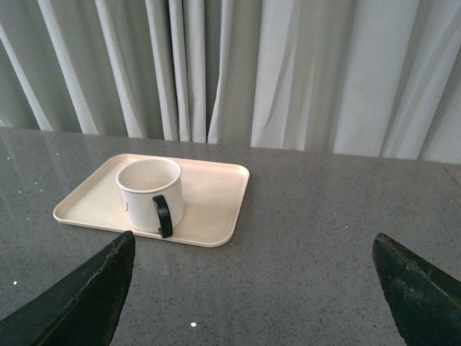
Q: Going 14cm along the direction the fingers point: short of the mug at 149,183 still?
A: Yep
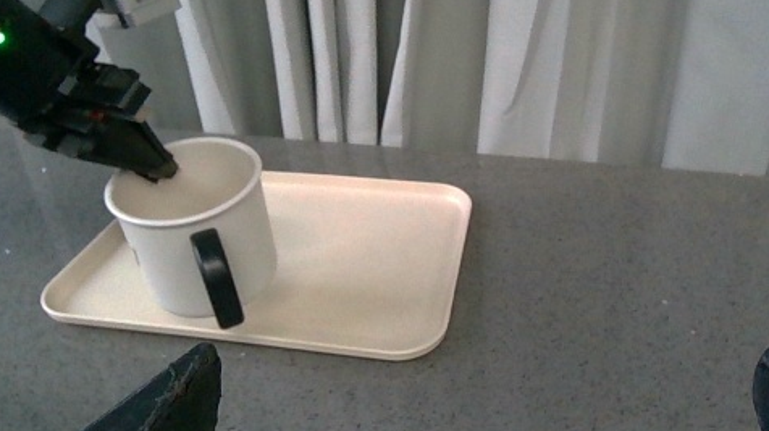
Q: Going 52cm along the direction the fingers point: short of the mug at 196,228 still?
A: Nope
